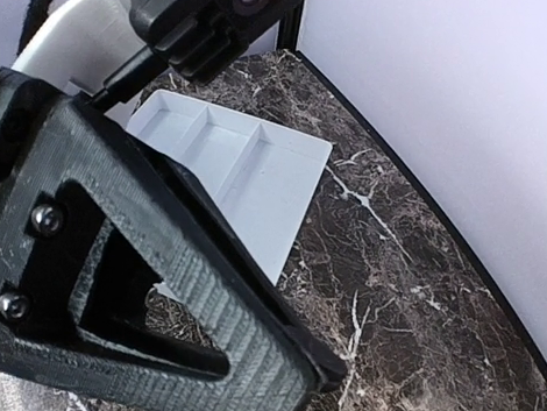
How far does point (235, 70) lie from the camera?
653 mm

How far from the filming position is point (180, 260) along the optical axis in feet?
0.234

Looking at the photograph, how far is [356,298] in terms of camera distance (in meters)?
0.428

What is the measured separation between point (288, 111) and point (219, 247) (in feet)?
1.739

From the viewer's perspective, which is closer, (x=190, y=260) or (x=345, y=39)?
(x=190, y=260)

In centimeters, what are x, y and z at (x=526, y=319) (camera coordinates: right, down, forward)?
(33.9, 14.5, 44.3)

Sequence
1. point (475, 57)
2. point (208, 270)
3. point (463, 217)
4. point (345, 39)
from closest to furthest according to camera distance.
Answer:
point (208, 270), point (475, 57), point (463, 217), point (345, 39)

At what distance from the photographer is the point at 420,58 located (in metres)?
0.495

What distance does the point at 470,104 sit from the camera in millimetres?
447

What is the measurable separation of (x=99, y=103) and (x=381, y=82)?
54.4 centimetres

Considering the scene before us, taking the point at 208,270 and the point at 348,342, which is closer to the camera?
the point at 208,270

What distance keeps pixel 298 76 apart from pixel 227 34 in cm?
58.3

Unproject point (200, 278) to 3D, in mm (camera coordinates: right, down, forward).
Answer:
(-13, 13, 71)

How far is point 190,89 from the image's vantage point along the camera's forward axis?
60.9 centimetres

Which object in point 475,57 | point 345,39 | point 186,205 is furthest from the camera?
point 345,39

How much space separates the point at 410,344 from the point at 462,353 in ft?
0.226

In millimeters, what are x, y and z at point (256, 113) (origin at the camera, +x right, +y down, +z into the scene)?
(-25, -139, 592)

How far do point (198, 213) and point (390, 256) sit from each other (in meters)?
0.405

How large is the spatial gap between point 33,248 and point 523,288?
53.5cm

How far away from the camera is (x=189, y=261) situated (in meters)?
0.071

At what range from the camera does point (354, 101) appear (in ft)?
2.141

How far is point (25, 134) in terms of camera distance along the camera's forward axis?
0.244 feet

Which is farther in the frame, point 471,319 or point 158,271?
point 471,319
